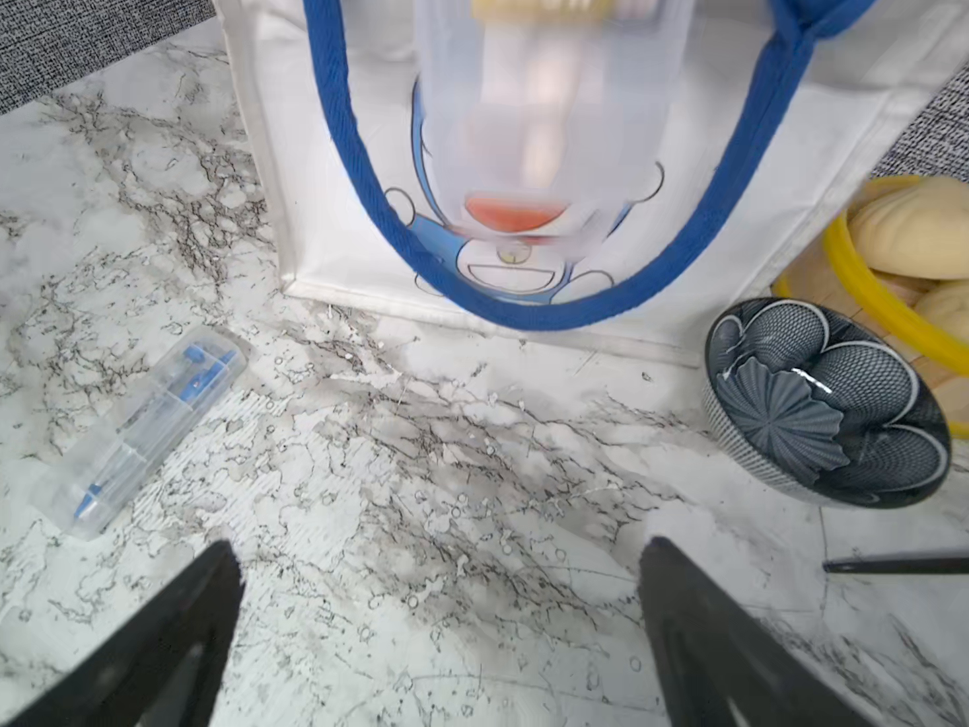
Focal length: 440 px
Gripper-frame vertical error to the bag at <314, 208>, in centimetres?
up by 2.1 centimetres
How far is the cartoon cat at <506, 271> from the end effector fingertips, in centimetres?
19.2 centimetres
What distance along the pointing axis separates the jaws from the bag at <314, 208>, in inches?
8.5 inches
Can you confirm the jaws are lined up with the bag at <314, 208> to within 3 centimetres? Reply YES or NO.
NO
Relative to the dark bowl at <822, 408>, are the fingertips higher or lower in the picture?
lower
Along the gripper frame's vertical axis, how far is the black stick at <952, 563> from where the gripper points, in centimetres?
down by 13.2 centimetres
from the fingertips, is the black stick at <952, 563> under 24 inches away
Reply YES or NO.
YES
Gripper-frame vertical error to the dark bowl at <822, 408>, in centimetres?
down by 7.8 centimetres
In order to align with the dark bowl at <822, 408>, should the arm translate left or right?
right
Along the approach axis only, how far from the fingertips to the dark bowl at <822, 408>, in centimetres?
15.8 centimetres
